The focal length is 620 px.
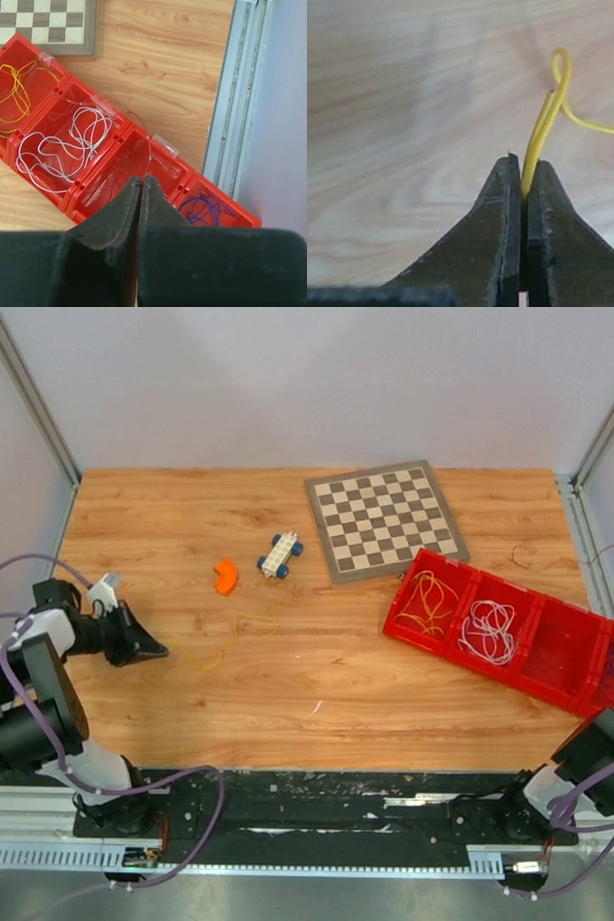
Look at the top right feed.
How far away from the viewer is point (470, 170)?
0.19 meters

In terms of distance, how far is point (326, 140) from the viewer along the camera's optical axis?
0.15 metres

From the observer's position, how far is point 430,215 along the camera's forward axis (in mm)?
185

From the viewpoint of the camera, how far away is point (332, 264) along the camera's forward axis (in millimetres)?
169

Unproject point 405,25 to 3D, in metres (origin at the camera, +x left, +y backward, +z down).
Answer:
(0.013, -0.148, -0.030)

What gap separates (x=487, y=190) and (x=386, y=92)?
4.7 cm

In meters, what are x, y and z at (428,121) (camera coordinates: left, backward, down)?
(0.008, -0.167, -0.009)

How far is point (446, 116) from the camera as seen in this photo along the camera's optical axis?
0.559ft

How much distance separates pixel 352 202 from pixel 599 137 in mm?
100

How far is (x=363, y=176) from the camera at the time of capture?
16.2 centimetres

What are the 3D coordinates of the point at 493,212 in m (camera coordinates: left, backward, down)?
(-0.006, -0.107, 0.010)

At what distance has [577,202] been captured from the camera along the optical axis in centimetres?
23.4

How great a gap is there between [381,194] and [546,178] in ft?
0.18

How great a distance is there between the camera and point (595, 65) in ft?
0.67

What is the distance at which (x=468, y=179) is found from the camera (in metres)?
0.19

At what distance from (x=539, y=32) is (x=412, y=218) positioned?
64 millimetres

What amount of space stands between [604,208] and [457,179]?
0.295 feet

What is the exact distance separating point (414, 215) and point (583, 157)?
2.87 inches
